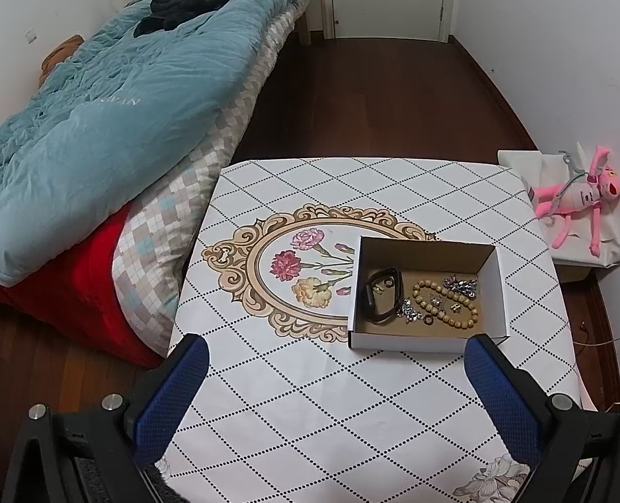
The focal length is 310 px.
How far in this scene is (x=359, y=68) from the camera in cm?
158.7

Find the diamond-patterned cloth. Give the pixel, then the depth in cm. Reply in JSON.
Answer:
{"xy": [312, 403], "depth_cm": 33.6}

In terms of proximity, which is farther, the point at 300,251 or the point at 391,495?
the point at 300,251

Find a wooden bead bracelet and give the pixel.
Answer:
[444,303]

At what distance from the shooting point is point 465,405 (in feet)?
1.005

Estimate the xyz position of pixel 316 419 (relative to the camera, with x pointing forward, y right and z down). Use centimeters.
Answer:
(32.5, 0.4, 19.5)

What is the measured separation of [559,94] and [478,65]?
0.879 meters

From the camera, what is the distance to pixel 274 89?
1.526 m

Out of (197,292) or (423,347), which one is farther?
(197,292)

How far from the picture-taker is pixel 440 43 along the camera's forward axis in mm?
1784

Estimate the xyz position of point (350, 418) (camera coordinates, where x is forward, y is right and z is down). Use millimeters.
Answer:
(321, 44, 194)

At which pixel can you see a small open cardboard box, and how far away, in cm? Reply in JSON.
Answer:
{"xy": [425, 342], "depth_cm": 30.8}

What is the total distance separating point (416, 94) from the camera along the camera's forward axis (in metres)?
1.387

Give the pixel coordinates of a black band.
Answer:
(380, 295)

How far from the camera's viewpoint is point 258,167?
1.819 ft

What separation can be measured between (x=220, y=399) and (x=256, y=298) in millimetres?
144

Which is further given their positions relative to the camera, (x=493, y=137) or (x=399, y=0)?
(x=399, y=0)

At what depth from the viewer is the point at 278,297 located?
1.356 ft

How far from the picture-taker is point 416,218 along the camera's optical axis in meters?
0.455

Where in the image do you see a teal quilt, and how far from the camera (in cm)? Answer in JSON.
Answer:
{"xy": [119, 103], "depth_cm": 44.2}

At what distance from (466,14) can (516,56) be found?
0.751 metres

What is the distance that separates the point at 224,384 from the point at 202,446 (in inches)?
3.54
